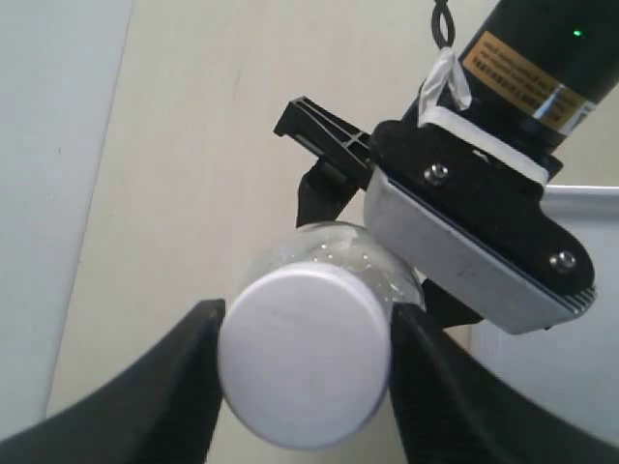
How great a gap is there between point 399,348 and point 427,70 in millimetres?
299

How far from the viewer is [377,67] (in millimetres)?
380

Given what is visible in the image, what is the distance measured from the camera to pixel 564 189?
0.297m

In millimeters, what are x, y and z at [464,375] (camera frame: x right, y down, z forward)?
(27, 29, 84)

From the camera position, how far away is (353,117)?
0.376m

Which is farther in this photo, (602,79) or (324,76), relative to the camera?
(324,76)

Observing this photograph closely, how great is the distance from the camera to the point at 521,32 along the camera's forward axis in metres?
0.181

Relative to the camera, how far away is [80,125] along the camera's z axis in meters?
0.465

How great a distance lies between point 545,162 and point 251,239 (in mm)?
241

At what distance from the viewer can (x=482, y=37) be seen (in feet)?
0.639

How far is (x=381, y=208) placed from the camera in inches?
6.14

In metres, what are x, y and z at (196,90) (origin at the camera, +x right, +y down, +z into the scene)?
(-0.102, -0.110, 0.439)

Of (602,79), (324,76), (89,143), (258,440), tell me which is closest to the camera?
(602,79)

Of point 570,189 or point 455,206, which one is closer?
point 455,206

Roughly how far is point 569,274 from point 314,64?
30.5cm

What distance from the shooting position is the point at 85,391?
1.312ft

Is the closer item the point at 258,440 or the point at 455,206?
the point at 455,206

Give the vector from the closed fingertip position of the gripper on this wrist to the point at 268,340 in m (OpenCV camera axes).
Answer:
(-0.010, -0.002, -0.012)

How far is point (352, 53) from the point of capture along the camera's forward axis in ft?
1.284

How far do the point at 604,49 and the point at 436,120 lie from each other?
6.6 cm

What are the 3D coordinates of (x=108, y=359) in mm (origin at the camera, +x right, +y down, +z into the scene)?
(-165, 124, 400)

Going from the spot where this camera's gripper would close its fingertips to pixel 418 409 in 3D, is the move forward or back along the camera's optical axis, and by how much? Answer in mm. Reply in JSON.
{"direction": "back", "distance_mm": 23}

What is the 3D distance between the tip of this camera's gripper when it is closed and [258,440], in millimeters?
257

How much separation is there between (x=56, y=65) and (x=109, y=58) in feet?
0.175

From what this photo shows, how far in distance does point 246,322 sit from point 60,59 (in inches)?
18.67

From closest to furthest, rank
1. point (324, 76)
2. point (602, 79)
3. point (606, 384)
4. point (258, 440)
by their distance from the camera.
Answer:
point (602, 79) < point (606, 384) < point (258, 440) < point (324, 76)

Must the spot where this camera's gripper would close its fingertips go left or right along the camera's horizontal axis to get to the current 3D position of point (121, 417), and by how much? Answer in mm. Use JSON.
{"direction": "left", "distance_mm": 28}
